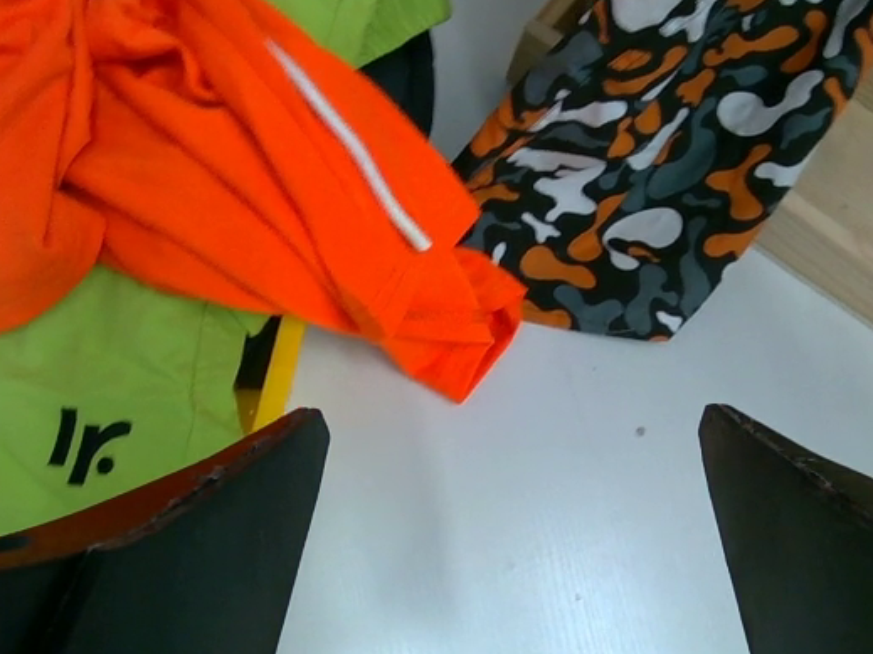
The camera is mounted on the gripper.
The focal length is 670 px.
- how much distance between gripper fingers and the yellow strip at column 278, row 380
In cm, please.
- 22.5 centimetres, roughly.
